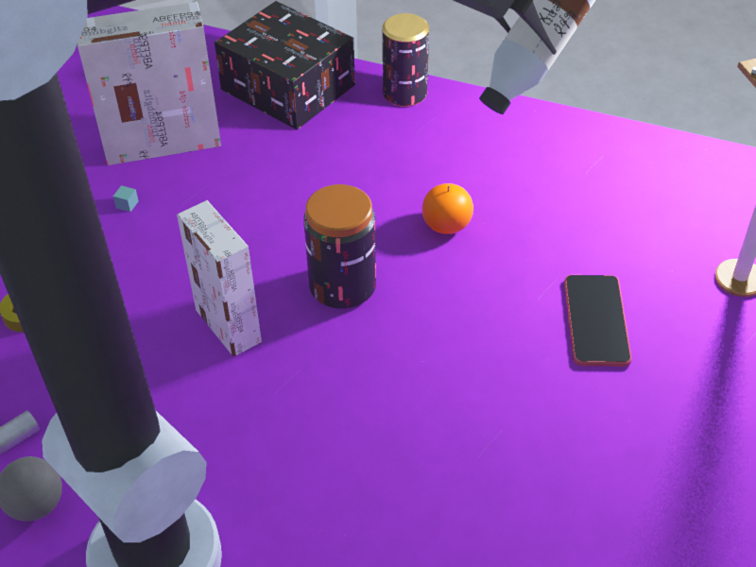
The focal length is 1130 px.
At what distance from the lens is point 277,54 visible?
159.6 centimetres

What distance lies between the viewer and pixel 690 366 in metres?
1.323

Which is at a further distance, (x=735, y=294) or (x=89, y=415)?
(x=735, y=294)

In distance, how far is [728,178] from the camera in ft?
5.054

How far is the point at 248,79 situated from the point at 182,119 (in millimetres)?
130

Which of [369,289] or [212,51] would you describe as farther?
[212,51]

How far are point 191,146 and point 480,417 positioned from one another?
59.6cm

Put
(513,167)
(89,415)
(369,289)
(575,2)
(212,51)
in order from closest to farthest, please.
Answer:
(89,415), (575,2), (369,289), (513,167), (212,51)

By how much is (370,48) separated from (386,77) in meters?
1.630

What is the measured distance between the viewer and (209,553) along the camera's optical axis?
112.8 cm

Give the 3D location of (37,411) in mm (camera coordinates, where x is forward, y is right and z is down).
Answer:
(1290, -390, 147)

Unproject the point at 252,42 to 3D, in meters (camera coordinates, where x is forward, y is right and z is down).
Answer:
(1.616, -0.180, -0.346)

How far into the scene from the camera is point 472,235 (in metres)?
1.472

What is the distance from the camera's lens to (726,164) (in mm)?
1558

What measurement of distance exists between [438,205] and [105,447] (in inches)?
24.68

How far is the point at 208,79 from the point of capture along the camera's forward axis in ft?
4.947

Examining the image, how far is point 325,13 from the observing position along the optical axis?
2763 millimetres
